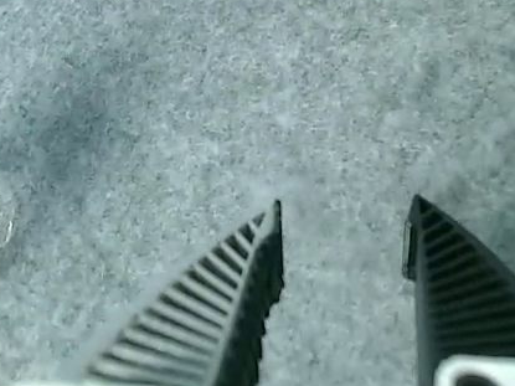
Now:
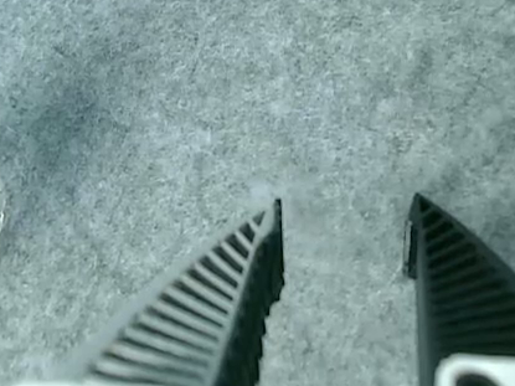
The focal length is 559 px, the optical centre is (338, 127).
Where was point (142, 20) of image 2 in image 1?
[151, 31]
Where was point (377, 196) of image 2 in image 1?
[384, 208]
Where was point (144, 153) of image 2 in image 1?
[152, 163]
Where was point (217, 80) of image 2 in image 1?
[225, 91]
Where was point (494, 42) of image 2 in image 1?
[500, 56]
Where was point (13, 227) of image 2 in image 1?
[21, 236]
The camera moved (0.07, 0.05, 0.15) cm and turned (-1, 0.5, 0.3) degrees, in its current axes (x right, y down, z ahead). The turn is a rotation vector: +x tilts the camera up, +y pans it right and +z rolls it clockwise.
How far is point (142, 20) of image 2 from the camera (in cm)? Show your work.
Same point in image 1: (151, 31)
Lens distortion: small
Corrected for the turn = (151, 31) rotated by (1, -0.5, -0.3) degrees = (144, 22)
Shift in x = 144 − 142 = 2 px, too small to triangulate
Depth by eye ≈ 24.0 cm
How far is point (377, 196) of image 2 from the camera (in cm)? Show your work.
Same point in image 1: (384, 208)
Lens distortion: small
Corrected for the turn = (384, 208) rotated by (1, -0.5, -0.3) degrees = (379, 198)
Shift in x = 379 − 377 = 2 px, too small to triangulate
Depth by eye ≈ 17.9 cm
